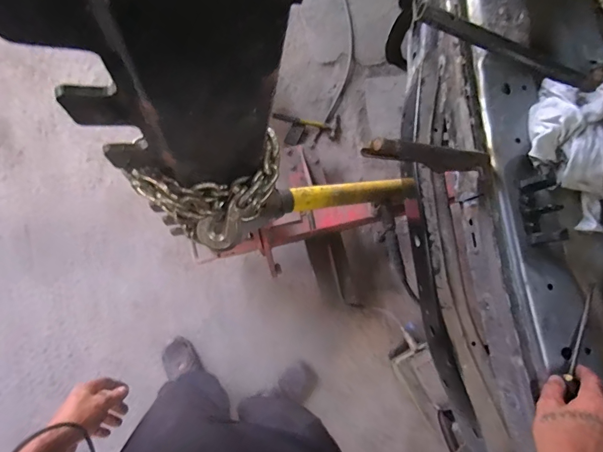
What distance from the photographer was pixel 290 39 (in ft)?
5.174

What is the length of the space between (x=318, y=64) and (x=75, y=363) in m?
1.380

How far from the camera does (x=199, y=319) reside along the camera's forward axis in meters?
1.299

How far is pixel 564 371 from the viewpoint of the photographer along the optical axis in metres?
0.497

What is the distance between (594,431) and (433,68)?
60.6 centimetres

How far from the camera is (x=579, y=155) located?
0.529m

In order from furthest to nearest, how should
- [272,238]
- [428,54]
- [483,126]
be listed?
[272,238]
[428,54]
[483,126]

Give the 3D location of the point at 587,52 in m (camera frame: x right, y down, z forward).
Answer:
(0.503, -0.306, 0.675)

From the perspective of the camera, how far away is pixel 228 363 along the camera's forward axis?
1.273 meters

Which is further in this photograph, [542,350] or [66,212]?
[66,212]

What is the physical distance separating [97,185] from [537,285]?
138.9 cm

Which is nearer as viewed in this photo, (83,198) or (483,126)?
(483,126)

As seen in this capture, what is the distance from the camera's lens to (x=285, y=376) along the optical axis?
120.0 centimetres

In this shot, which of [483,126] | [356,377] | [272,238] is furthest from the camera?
[356,377]

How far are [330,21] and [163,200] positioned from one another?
136.0 centimetres

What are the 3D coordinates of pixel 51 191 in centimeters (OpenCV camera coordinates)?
(-90.1, -12.4, 138.6)

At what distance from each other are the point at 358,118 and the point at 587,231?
1003mm

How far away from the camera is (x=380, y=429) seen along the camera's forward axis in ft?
4.156

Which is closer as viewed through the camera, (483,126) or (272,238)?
(483,126)

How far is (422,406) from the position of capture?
1.175 m

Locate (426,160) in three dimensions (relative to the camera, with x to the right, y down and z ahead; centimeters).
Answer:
(16.0, -8.3, 49.1)

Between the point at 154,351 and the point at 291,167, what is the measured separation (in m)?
0.763

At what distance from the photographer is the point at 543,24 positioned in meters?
0.649
